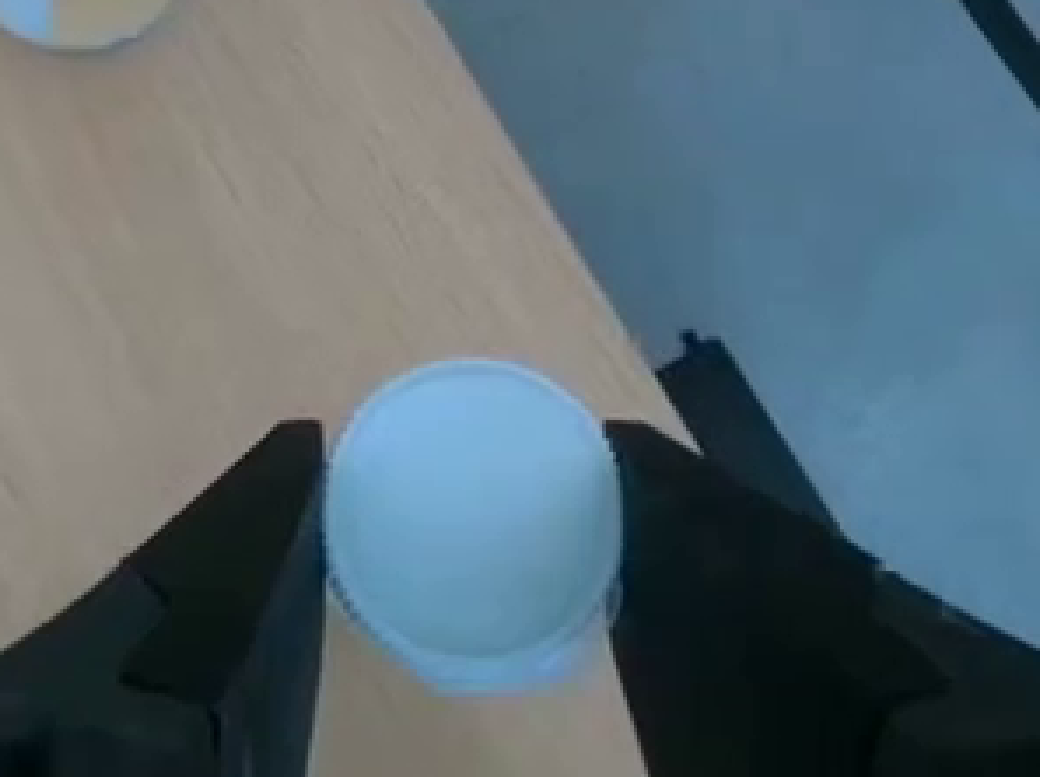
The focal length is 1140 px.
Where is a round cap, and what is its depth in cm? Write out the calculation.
Position in the image: (362, 533)
Edges: (472, 362), (472, 694)
Size in pixels = 694 - 362 = 332 px
Real size ≈ 2.8 cm
Depth = focal length * real size / size in pixels = 1140 * 2.8 / 332 = 9.6 cm
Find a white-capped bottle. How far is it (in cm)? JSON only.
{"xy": [456, 516], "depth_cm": 9.4}
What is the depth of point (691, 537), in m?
0.08
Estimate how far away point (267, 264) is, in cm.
16.4
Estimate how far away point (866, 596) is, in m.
0.07
